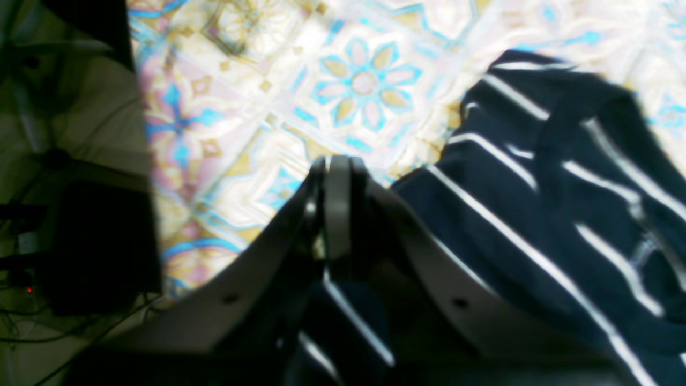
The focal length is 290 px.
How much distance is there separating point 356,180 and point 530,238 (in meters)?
0.124

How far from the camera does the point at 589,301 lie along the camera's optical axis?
0.540 ft

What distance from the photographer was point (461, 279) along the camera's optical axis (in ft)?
0.204

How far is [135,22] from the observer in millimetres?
184

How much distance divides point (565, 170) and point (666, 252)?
0.072 metres

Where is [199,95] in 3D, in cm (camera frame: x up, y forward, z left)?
(6.0, 18.0, 8.9)

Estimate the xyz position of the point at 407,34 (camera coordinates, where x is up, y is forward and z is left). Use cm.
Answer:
(9.6, 17.6, -3.8)

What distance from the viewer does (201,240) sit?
0.586ft

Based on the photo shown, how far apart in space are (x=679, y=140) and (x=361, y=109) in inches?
7.33

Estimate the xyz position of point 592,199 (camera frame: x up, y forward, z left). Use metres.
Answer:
(-0.004, 0.168, -0.143)

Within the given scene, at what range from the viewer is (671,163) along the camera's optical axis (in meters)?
0.166

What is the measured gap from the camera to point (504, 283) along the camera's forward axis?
0.166 metres

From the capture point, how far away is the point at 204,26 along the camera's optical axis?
181 mm

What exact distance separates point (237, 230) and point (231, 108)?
74 mm

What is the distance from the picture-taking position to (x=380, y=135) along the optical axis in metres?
0.175

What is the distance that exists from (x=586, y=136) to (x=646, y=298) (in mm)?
99

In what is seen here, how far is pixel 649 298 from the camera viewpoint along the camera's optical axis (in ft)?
0.541
